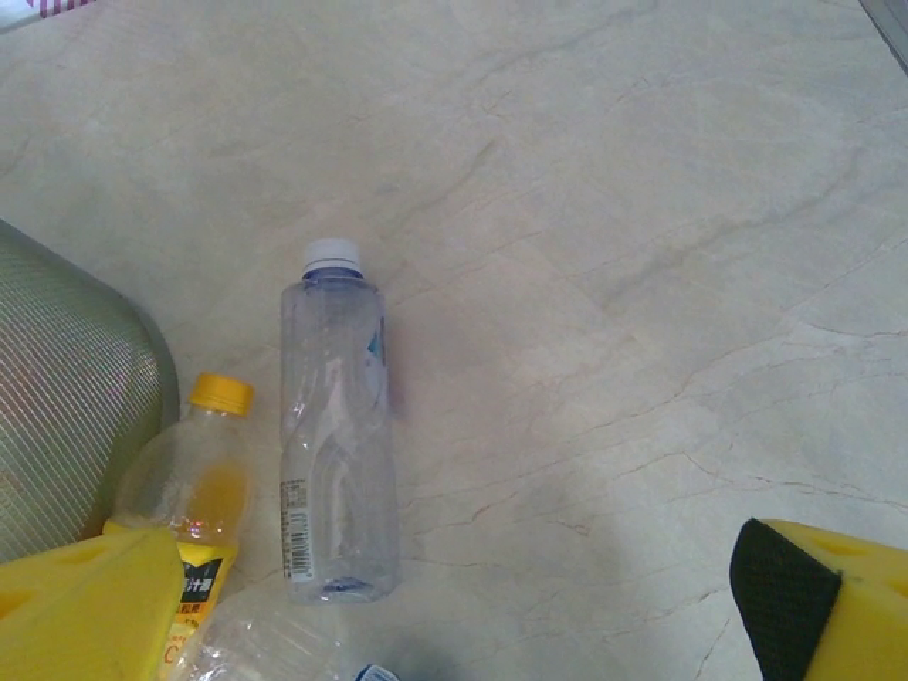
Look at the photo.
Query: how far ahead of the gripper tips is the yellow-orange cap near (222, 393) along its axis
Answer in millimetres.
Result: 176 mm
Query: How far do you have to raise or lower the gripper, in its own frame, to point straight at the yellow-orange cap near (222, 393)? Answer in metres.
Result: Down by 0.077 m
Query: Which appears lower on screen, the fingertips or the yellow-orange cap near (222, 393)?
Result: The fingertips
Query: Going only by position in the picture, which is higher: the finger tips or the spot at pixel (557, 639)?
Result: The finger tips
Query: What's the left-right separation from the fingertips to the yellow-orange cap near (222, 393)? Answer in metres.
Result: Left by 0.118 m
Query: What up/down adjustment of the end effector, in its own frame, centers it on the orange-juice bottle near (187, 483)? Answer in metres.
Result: Down by 0.108 m
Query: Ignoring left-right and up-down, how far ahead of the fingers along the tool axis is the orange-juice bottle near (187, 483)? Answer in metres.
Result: 0.143 m
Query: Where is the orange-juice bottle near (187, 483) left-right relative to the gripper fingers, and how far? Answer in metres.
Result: Left by 0.128 m
